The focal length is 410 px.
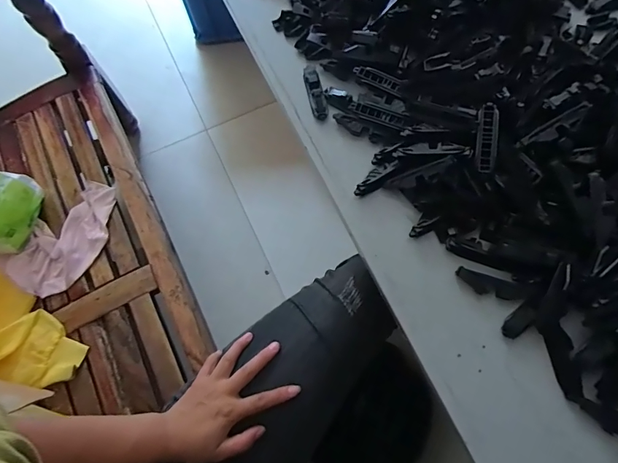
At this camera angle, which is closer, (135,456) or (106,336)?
(135,456)

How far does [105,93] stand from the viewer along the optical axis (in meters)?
0.905

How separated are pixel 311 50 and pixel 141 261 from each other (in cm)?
47.8

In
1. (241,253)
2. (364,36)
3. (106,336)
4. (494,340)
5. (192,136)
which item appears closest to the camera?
(494,340)

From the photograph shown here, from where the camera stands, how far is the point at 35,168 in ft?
2.748

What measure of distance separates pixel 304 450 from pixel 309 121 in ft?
1.348

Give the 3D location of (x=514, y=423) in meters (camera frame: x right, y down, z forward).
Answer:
(0.197, 0.183, 0.398)

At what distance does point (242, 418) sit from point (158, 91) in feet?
3.617

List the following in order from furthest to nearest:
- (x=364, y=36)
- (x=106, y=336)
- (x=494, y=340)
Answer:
(x=106, y=336) > (x=364, y=36) > (x=494, y=340)

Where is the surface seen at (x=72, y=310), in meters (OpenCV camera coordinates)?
(-0.415, 0.139, 0.734)

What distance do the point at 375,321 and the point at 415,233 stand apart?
0.159m

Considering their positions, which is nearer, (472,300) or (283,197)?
(472,300)

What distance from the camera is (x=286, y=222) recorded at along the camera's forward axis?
1121 mm

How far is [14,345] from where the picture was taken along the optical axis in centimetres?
71.3

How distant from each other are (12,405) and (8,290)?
344 millimetres

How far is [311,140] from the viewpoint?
507 millimetres

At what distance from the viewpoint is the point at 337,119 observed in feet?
1.628

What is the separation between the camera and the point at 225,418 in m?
0.481

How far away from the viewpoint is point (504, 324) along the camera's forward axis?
0.415 m

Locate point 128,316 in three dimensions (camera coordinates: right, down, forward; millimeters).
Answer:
(-309, 145, 713)

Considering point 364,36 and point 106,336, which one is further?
point 106,336

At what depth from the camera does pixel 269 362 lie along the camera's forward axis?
52.4 centimetres

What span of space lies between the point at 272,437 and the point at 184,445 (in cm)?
10.0
